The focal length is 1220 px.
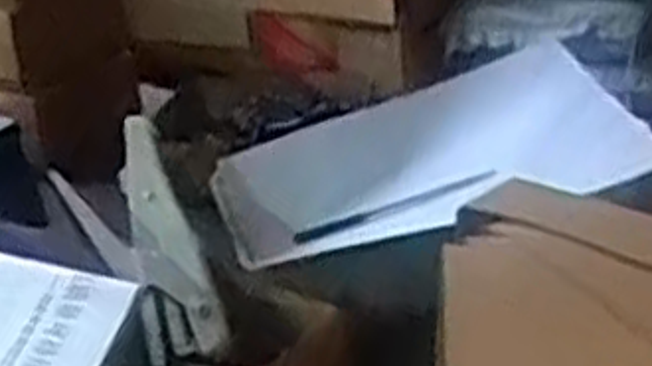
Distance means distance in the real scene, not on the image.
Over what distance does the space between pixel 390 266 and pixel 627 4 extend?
1.164 m

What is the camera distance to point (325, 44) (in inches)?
81.06

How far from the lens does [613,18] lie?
1.811 meters

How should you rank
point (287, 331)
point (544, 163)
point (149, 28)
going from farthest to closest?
point (149, 28)
point (544, 163)
point (287, 331)

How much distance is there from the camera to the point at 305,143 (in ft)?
2.676

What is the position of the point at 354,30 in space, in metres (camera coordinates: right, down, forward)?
(0.047, -0.252, 2.006)

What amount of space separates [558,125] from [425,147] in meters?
0.090

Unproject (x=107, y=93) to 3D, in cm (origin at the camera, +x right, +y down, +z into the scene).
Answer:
(-18.1, -7.4, 101.3)

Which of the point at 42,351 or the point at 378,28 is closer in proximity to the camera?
the point at 42,351

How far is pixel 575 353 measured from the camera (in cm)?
54.5

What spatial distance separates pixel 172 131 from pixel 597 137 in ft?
1.193

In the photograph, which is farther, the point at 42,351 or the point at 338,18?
the point at 338,18

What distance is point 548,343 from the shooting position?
1.822 feet

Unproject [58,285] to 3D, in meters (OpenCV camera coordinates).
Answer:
(-0.134, 0.051, 0.615)

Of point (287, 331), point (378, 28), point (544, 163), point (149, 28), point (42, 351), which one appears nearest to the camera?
point (42, 351)

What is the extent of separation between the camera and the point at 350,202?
0.835 metres

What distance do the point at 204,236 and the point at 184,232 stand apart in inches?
0.51

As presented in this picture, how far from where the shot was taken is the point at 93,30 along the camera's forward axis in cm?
98.0

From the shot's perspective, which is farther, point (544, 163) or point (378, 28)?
point (378, 28)

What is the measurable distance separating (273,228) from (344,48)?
1.270 m

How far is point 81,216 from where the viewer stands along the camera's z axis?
29.55 inches

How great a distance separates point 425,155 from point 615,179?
12.4 centimetres

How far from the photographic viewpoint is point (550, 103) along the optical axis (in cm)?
76.9
